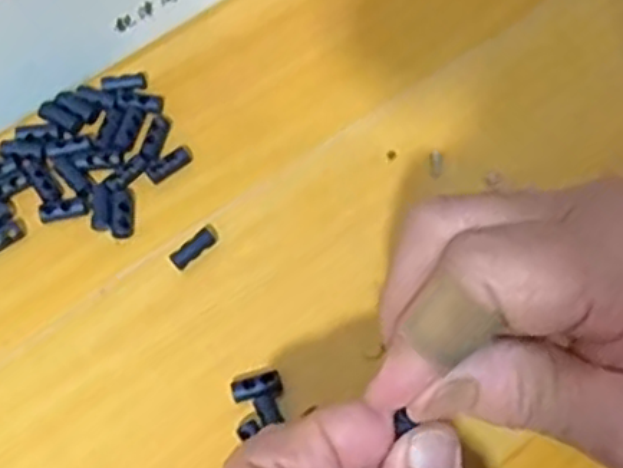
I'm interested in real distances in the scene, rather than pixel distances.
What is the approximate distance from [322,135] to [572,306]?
178mm

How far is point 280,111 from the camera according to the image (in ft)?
1.198

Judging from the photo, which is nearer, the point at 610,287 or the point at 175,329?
the point at 610,287

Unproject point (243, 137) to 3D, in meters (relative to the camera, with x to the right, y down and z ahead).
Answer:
(-0.029, -0.041, 0.359)

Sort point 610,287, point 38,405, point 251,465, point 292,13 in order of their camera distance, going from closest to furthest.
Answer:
point 610,287 < point 251,465 < point 38,405 < point 292,13

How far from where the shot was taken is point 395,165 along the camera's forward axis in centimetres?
35.0

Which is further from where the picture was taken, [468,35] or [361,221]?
[468,35]

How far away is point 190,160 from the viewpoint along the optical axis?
13.87 inches

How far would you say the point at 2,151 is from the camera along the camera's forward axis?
1.160 feet

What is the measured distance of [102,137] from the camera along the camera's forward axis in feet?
1.161

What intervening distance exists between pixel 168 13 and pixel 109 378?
0.517 ft

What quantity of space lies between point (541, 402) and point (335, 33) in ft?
0.712

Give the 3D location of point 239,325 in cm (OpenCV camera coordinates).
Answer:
(-2.8, 3.5, 32.4)

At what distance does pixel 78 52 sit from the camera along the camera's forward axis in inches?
14.02

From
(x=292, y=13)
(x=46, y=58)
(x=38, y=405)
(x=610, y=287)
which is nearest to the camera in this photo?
(x=610, y=287)

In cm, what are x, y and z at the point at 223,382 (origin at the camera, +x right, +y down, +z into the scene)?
(-3.2, 5.5, 31.4)

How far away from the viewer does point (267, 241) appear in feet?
1.106

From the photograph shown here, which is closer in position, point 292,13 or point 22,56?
point 22,56

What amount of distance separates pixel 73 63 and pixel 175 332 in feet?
0.408

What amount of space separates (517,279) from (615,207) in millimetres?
33

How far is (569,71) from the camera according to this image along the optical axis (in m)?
0.363

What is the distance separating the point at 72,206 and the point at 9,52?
0.065 m

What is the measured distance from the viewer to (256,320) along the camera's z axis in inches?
12.77
